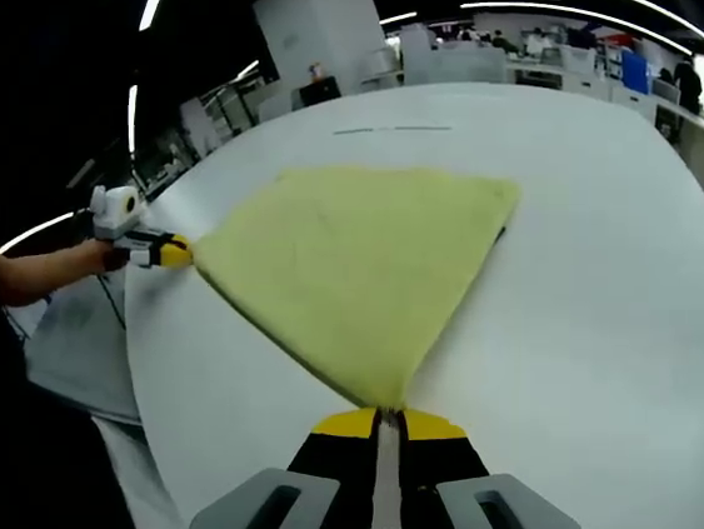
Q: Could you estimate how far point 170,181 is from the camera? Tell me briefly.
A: Roughly 413.5 centimeters from the viewpoint.
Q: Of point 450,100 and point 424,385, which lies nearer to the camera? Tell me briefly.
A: The nearer one is point 424,385.
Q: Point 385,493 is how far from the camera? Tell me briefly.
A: About 8.5 centimeters from the camera.
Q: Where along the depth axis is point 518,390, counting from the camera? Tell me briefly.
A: 9.7 centimeters or so.
